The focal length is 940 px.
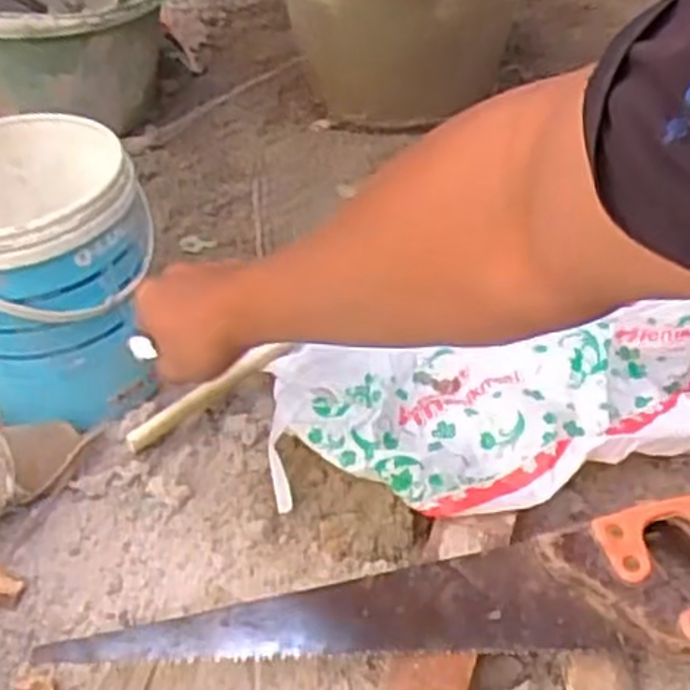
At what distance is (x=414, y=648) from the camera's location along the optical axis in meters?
0.555

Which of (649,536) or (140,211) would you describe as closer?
(649,536)

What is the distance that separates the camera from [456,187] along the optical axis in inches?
13.38

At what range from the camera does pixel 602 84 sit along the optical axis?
10.45 inches

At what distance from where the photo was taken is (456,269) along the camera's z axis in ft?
1.191

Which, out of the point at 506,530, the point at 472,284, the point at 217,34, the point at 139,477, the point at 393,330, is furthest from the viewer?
the point at 217,34

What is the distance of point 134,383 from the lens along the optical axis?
0.759 m

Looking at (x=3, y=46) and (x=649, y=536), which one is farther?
(x=3, y=46)

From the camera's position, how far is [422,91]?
996 millimetres

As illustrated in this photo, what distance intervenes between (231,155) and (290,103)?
0.093 metres

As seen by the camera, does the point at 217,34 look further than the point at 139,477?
Yes

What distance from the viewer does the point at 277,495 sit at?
0.668 meters

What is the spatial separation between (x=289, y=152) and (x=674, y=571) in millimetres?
587

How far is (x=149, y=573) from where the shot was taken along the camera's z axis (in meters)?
0.655

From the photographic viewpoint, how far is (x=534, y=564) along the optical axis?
0.589 meters

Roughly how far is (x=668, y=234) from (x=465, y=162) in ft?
0.325

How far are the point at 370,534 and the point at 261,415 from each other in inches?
6.40

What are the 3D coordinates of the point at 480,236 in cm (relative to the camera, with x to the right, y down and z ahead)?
(4.8, -3.8, 33.9)

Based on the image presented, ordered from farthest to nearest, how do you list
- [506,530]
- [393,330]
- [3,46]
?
[3,46] > [506,530] > [393,330]

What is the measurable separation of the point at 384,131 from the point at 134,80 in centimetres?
25.3

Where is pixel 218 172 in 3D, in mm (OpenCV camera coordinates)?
(-129, -173, 988)

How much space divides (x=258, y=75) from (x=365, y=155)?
0.187 m

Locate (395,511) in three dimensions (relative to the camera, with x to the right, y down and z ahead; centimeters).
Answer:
(3.4, 11.4, 63.7)
